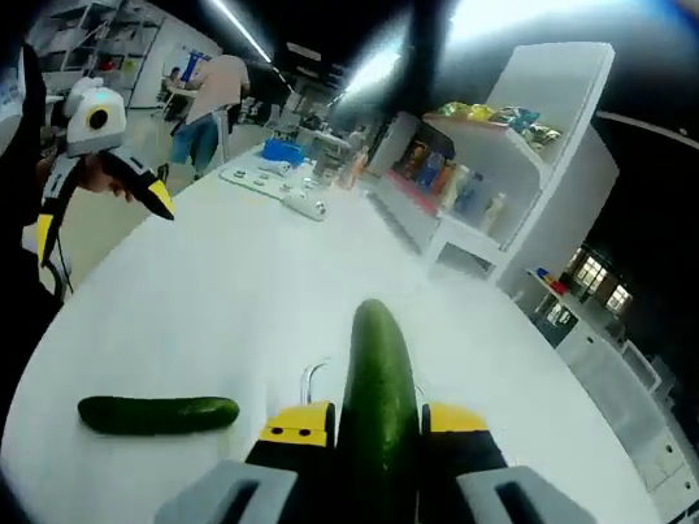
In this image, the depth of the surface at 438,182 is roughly 104.4 cm.
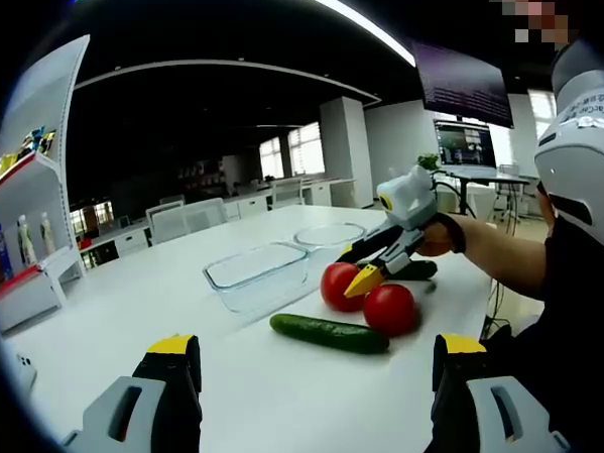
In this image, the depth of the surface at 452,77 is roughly 54.3 cm.
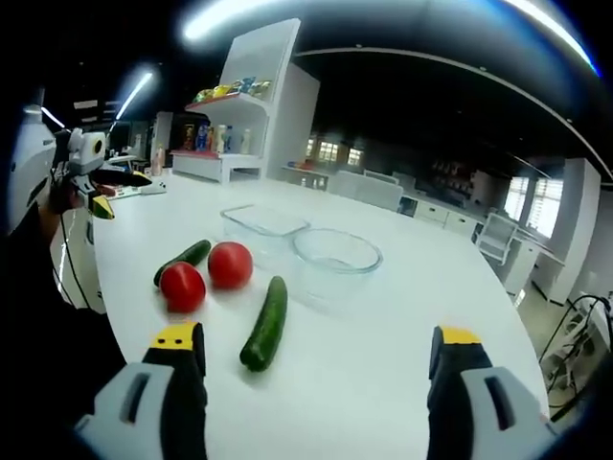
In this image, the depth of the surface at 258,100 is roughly 102.0 cm.
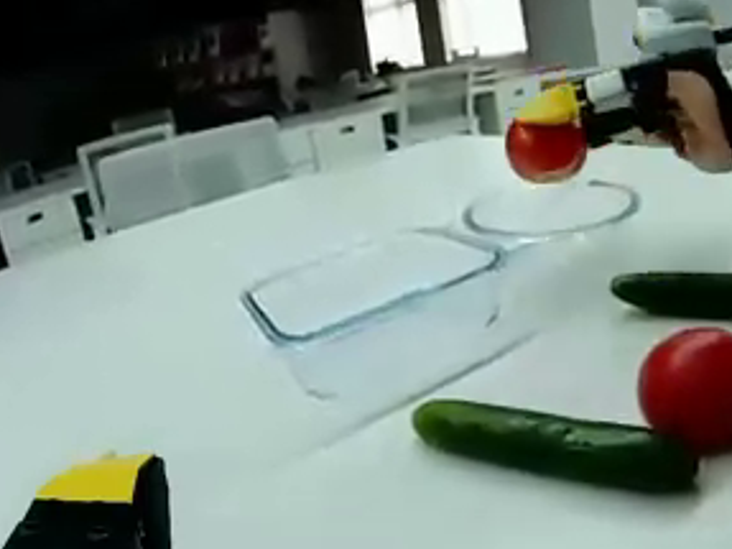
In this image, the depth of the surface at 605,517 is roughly 22.3 cm.
